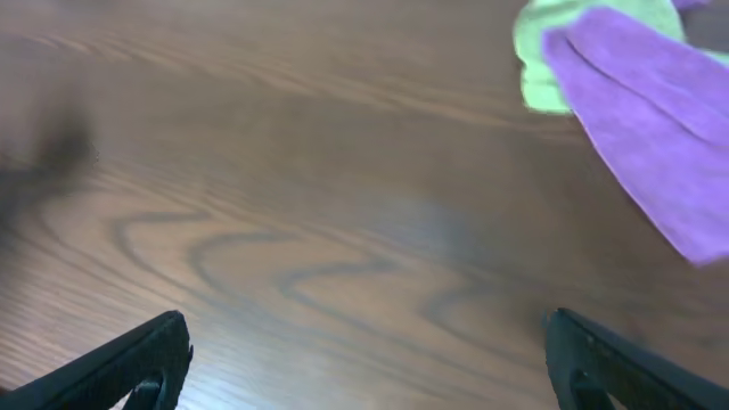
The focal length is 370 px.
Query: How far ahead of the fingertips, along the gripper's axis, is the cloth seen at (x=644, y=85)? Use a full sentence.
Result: Counting only the direction the gripper points, the cloth seen at (x=644, y=85) is ahead of the jaw tips by 32.6 centimeters.
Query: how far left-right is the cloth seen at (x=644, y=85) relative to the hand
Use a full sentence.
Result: Taken left-right from the claw, the cloth seen at (x=644, y=85) is located 29.1 centimeters right.
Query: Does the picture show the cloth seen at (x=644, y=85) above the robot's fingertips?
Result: Yes.
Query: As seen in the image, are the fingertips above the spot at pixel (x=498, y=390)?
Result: Yes.
